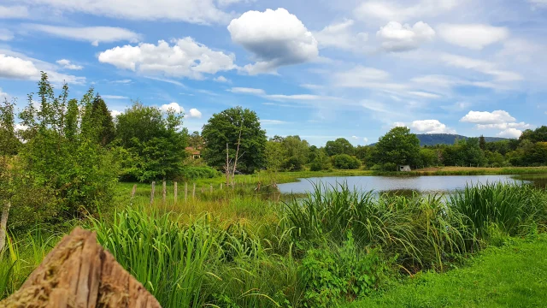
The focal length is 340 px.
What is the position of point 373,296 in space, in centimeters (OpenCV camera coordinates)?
(131, 186, 443)

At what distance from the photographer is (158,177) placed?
34594 millimetres

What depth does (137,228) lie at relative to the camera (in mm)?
3766

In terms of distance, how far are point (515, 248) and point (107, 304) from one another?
728 cm

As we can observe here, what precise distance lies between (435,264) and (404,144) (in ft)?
230

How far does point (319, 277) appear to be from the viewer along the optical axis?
4.25 metres

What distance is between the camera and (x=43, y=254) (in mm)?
3727

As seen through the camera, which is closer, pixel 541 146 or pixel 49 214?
pixel 49 214

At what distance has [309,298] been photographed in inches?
159

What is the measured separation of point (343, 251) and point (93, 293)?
4053mm

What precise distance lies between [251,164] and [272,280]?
47.4 metres

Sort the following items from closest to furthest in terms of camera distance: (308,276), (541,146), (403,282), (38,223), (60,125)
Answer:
(308,276)
(403,282)
(38,223)
(60,125)
(541,146)

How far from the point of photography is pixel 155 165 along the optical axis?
3334 centimetres

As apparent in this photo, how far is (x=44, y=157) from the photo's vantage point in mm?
6965

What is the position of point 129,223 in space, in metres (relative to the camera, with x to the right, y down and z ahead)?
(-1.66, 0.80, 3.90)

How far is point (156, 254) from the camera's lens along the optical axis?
11.6 ft

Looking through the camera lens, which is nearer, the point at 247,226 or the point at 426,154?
the point at 247,226

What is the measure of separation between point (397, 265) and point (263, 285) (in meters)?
2.62

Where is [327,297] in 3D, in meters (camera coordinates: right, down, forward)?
(0.67, 1.76, 4.17)

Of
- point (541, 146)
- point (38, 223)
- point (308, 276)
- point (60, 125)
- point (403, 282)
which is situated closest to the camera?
point (308, 276)

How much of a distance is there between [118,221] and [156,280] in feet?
8.20

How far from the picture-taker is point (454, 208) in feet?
25.0

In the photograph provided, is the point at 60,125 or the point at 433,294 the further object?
the point at 60,125
